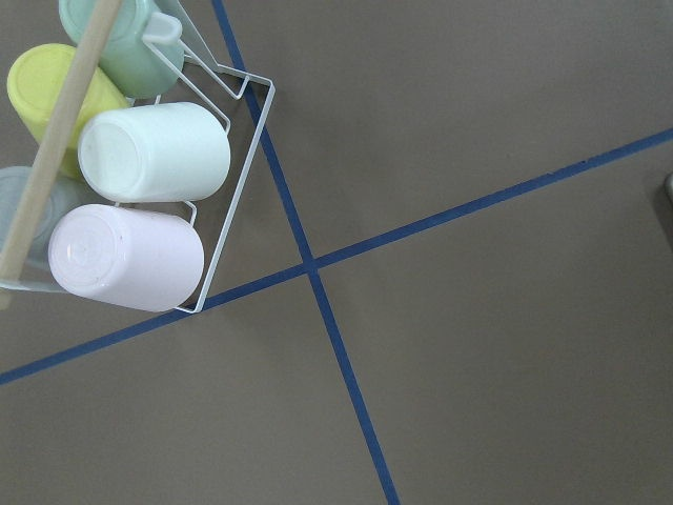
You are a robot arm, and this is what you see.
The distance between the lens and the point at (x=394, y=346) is 43.8 cm.
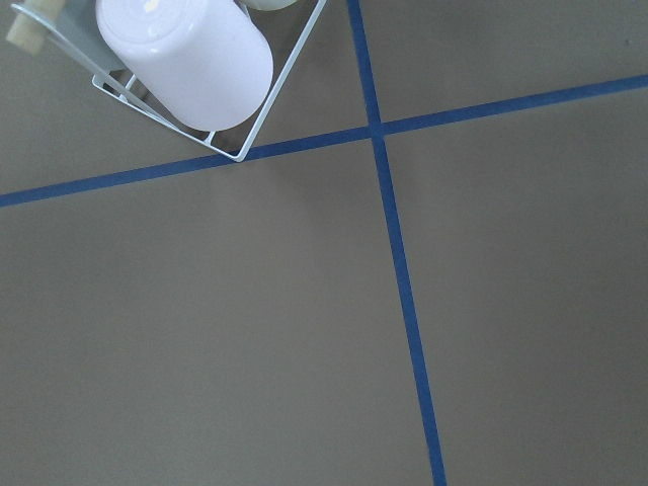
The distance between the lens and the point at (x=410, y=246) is 37.0 cm.
